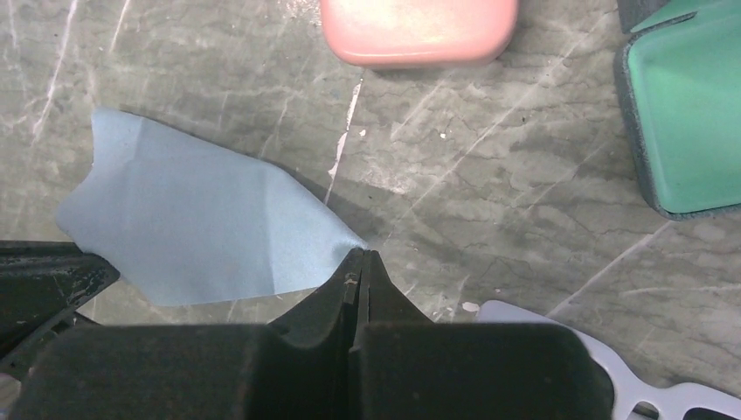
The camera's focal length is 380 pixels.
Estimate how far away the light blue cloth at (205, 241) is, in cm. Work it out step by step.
Physical span ≈ 7.4 cm
Endpoints: (183, 304), (238, 154)
Apparent span = √((238 − 183)² + (304 − 154)²) = 160 px
Depth = focal length × physical span / apparent span = 380 × 7.4 / 160 = 17.6 cm
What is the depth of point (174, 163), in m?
0.183
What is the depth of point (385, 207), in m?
0.181
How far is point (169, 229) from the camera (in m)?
0.164
